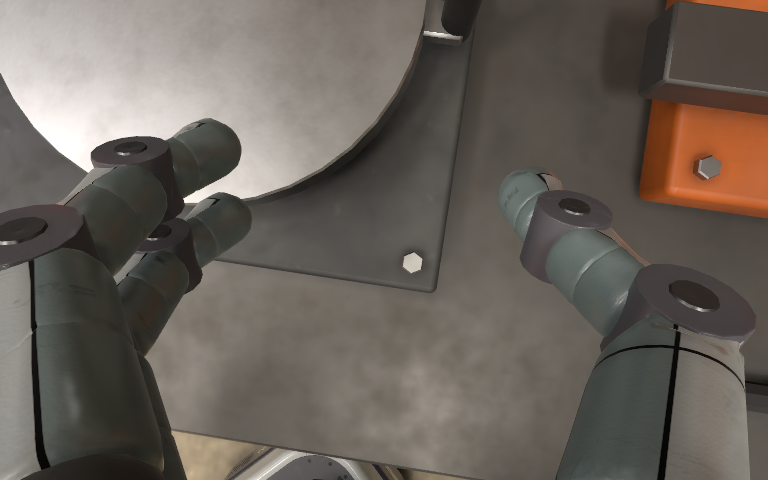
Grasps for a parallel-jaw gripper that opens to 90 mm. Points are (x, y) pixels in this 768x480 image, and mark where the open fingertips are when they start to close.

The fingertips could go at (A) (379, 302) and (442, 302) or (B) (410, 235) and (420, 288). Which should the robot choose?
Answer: B

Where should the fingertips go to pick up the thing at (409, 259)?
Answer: [[392, 280], [431, 245]]

